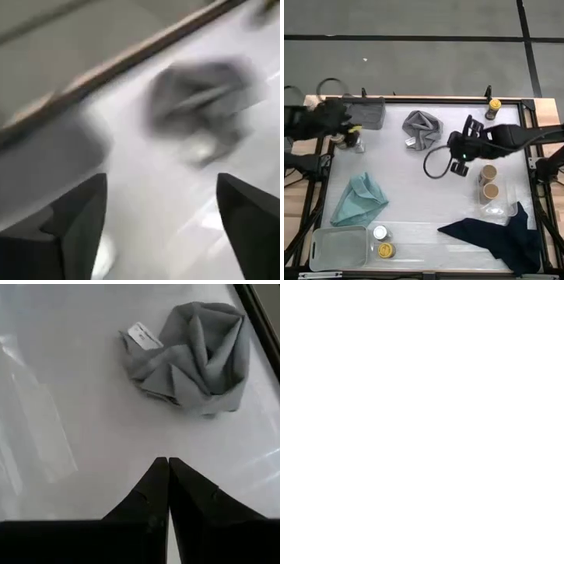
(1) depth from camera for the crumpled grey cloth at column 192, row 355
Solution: Around 12.9 in.
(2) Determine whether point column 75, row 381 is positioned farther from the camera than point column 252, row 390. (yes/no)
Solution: No.
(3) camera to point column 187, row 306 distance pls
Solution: Around 14.9 in.
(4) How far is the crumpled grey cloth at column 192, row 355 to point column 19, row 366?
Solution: Around 8.8 in.
